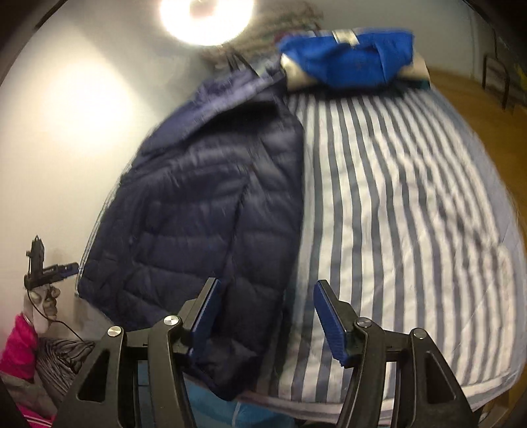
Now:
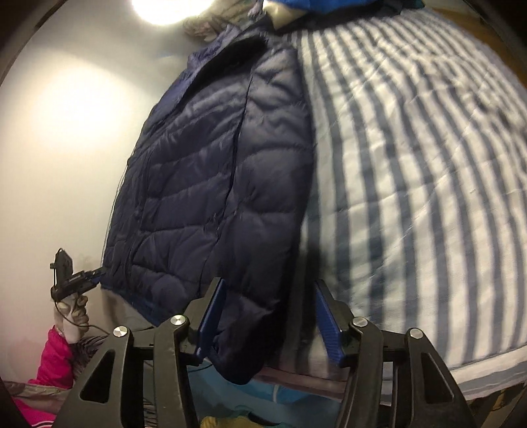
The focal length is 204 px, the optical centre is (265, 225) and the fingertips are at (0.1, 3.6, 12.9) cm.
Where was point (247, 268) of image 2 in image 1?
[239, 321]
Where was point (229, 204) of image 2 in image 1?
[227, 268]
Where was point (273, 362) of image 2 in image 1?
[250, 387]
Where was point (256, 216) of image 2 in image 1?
[250, 286]
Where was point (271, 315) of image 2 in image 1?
[255, 357]
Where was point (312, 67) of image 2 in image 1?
[312, 150]
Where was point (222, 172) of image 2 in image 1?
[222, 235]
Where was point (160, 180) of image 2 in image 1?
[158, 218]
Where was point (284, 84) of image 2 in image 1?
[286, 169]
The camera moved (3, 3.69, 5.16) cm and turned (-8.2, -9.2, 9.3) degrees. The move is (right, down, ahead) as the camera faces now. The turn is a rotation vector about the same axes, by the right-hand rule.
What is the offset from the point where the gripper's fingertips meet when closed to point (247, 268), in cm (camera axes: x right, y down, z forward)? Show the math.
In image 1: (239, 321)
Lens distortion: small
With the camera's turn undone = (239, 321) rotated by (8.2, 9.2, -9.3) degrees = (285, 287)
Parallax in x = 285 - 247 = 38 px
Pixels from centre = 285 - 265 = 20 px
Depth = (focal length · move right - pixels from centre · move ahead) / parallax = (204 · 3 - 20 · 5.16) / 38 = (612 - 103.2) / 38 = 508.8 / 38 = 13.4 cm
Right of the camera = (x - centre x) · depth / focal length = (247 - 265) · 13.4 / 204 = -1.2 cm
Down from the camera = (y - centre y) · depth / focal length = (268 - 225) · 13.4 / 204 = 2.8 cm
Offset = (right, down, depth) - fingertips = (-1.2, 2.8, 13.4) - (0.1, 3.6, 12.9) = (-1.3, -0.8, 0.5) cm
Would the fingertips close on that exact spot? maybe
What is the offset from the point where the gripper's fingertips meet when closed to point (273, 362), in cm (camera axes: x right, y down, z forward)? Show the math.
In image 1: (250, 387)
Lens distortion: large, but it mostly cancels out here
With the camera's turn undone = (250, 387) rotated by (8.2, 9.2, -9.3) degrees = (305, 343)
Parallax in x = 305 - 273 = 32 px
Pixels from centre = 305 - 265 = 40 px
Depth = (focal length · move right - pixels from centre · move ahead) / parallax = (204 · 3 - 40 · 5.16) / 32 = (612 - 206.4) / 32 = 405.6 / 32 = 12.7 cm
Right of the camera ≈ 0.6 cm
Down from the camera ≈ 10.3 cm
Offset = (right, down, depth) - fingertips = (0.6, 10.3, 12.7) - (0.1, 3.6, 12.9) = (0.5, 6.7, -0.2) cm
Would the fingertips close on that exact spot? no
